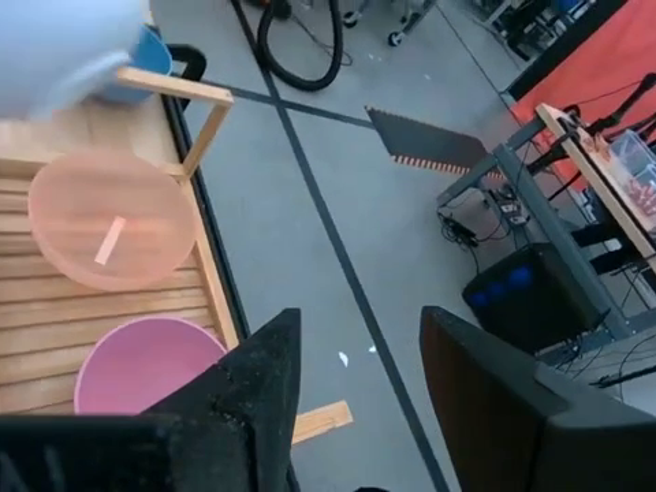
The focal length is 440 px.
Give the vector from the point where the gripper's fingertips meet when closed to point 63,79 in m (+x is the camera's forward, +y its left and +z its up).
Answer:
(0.089, 0.129, 0.096)

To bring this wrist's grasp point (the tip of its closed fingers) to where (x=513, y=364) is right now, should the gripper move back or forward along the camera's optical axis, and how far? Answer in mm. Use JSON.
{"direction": "back", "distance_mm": 35}

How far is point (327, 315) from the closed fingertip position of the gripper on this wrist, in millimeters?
1699

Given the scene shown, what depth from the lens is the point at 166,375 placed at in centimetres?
44.6

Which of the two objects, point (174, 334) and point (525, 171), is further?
point (525, 171)

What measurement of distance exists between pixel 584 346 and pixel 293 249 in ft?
4.84

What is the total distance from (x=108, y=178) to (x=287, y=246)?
133.2 centimetres

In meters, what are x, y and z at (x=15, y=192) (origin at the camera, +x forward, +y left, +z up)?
(0.476, 0.346, 0.060)

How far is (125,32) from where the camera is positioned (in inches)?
8.25

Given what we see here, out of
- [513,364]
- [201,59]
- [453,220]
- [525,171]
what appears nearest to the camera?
[513,364]

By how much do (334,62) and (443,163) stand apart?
103.9cm

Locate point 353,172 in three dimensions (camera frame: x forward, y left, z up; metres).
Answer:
(2.451, -0.138, 0.403)

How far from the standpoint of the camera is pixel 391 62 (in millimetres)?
3609

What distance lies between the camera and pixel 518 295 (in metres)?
2.21

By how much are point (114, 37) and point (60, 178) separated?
348mm

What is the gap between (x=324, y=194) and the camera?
2200 millimetres

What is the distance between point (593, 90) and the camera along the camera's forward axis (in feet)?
13.87

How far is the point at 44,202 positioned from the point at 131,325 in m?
0.19

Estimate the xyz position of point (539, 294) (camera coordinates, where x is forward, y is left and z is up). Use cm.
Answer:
(213.5, -101.3, -23.3)

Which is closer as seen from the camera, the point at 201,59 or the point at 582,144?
the point at 201,59

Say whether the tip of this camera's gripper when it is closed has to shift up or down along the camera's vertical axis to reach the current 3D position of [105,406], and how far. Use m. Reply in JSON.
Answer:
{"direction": "down", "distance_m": 0.132}

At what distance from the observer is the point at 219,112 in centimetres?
53.0

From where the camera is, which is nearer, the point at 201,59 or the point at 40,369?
the point at 40,369

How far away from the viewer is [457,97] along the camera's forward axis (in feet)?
13.19

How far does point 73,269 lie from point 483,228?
2777 mm

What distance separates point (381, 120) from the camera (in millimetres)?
2973

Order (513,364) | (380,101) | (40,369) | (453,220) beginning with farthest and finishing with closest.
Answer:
1. (380,101)
2. (453,220)
3. (40,369)
4. (513,364)
